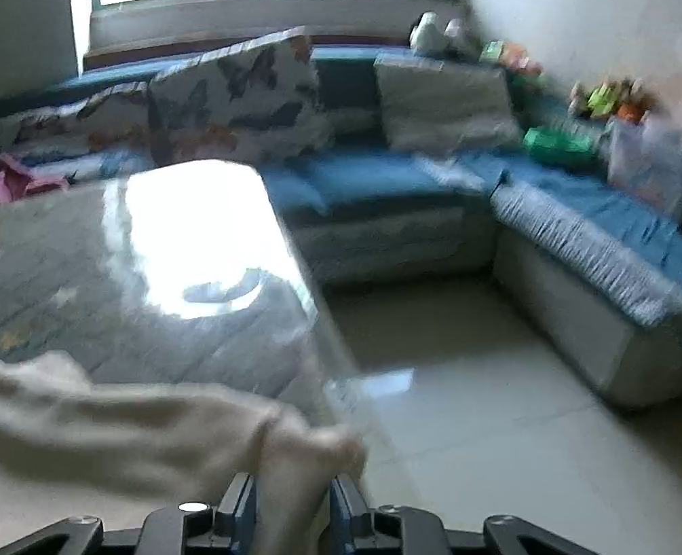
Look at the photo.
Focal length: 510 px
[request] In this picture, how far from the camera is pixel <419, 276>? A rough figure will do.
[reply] 1.6 metres.
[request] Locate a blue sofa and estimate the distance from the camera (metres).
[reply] <598, 234>, 1.2 metres
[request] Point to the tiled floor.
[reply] <497, 410>
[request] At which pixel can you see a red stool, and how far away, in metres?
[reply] Not found.
